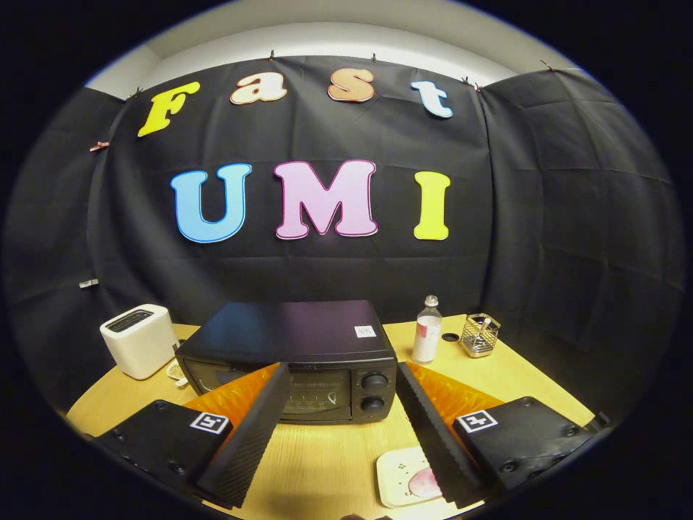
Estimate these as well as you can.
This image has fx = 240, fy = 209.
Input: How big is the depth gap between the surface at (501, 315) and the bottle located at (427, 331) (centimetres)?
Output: Estimated 45.1 centimetres.
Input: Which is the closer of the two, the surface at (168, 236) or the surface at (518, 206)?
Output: Should be the surface at (168, 236).
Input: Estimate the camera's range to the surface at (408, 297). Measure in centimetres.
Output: Somewhere near 94.0 centimetres.
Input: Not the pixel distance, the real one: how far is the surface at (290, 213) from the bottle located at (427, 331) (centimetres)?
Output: About 61.7 centimetres apart.
